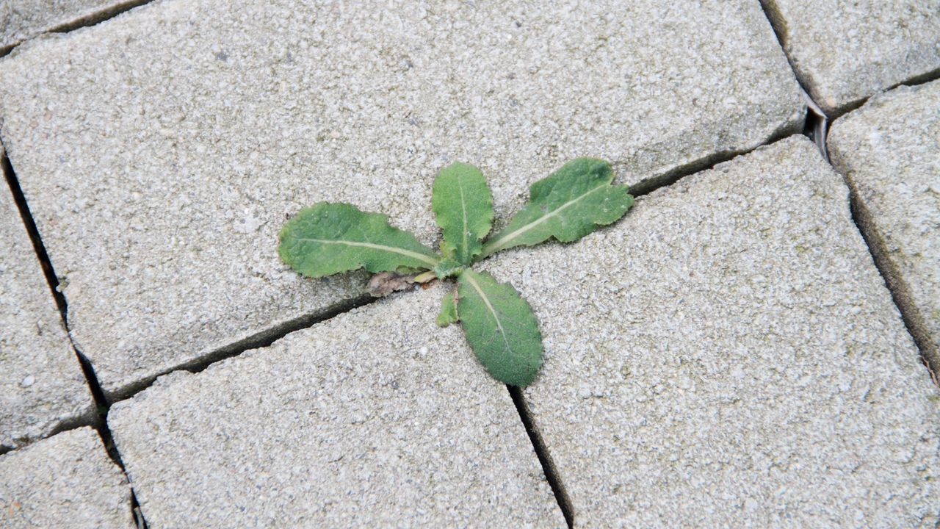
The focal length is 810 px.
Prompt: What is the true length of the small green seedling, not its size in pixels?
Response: Best guess, 0.093 m.

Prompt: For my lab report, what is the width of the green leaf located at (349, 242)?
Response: I'd estimate 0.017 m.

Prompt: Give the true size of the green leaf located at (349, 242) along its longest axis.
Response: I make the green leaf located at (349, 242) about 0.042 m.

